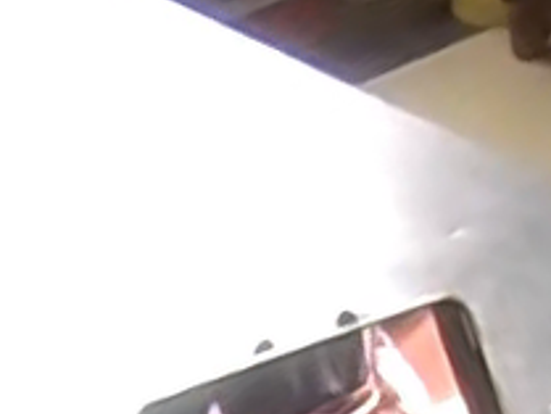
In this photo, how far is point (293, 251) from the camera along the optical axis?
3.027ft

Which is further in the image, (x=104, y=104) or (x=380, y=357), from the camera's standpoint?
(x=104, y=104)

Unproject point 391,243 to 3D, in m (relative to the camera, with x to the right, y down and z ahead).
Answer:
(0.067, 0.021, 0.908)

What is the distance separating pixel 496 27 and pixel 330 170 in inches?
73.26

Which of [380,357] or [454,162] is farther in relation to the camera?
[454,162]

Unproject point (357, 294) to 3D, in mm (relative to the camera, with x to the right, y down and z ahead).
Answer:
(46, 49, 878)

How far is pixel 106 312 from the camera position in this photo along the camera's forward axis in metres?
0.906

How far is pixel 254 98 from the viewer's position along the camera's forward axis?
1112 mm

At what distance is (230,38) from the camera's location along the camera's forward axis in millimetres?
1221

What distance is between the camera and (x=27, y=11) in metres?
1.333

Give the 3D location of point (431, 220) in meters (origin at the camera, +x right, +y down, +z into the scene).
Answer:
(0.091, 0.008, 0.918)

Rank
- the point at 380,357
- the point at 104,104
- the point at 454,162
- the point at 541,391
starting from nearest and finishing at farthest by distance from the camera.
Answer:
1. the point at 380,357
2. the point at 541,391
3. the point at 454,162
4. the point at 104,104

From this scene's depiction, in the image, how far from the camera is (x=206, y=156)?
1.036 metres

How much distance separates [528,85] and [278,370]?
2.096 m

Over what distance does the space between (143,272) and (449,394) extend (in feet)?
0.992

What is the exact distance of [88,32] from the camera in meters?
1.277

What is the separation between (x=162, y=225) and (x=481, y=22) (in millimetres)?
1943

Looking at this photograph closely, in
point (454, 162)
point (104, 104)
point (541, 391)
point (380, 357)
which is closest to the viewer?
point (380, 357)

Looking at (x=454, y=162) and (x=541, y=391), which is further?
(x=454, y=162)

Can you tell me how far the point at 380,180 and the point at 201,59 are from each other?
0.288 m

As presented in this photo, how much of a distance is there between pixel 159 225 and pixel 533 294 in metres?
0.247

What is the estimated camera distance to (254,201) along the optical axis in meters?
0.971

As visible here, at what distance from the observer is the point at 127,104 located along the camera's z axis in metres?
1.167
